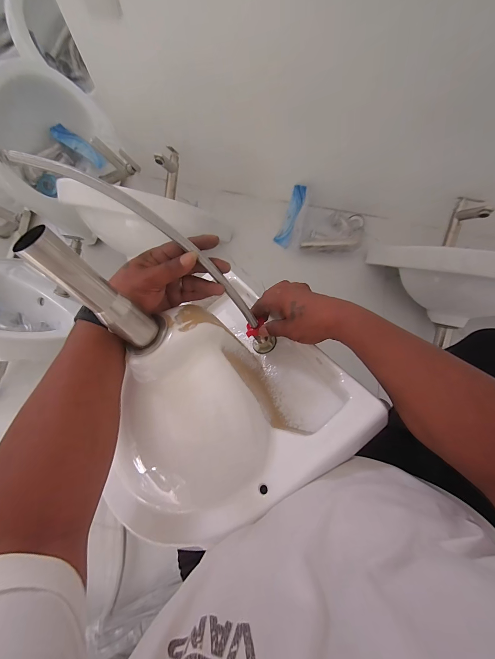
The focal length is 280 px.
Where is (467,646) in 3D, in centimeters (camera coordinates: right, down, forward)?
(12.7, 18.4, 16.2)

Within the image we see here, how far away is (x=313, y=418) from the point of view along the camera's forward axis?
1.243 ft

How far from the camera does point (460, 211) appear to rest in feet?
2.55

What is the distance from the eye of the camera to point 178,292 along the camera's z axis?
0.37m

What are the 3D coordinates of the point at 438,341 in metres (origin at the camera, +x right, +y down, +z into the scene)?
(0.517, 0.032, 0.758)

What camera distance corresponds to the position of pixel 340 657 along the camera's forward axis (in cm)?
17.0

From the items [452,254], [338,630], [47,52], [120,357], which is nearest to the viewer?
[338,630]

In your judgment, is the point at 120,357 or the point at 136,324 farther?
the point at 120,357

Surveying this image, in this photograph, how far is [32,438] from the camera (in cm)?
24.4

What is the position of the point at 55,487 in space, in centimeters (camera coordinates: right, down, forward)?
(-16.2, 13.4, 23.7)

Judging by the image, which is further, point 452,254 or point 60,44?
point 60,44

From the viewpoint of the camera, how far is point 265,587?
21.8cm

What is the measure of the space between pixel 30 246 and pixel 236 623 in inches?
12.22

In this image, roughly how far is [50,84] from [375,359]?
3.614 feet

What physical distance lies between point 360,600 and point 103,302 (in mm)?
317

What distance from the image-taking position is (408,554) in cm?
22.5

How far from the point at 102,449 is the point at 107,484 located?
12.3cm

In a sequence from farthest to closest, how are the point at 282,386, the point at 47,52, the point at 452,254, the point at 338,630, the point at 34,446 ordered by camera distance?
the point at 47,52
the point at 452,254
the point at 282,386
the point at 34,446
the point at 338,630

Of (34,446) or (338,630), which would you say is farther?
(34,446)

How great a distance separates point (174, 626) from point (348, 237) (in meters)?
0.89

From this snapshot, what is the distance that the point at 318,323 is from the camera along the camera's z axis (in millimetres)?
351

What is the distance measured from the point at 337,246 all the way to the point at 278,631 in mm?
828

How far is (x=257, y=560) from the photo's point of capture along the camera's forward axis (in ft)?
0.80
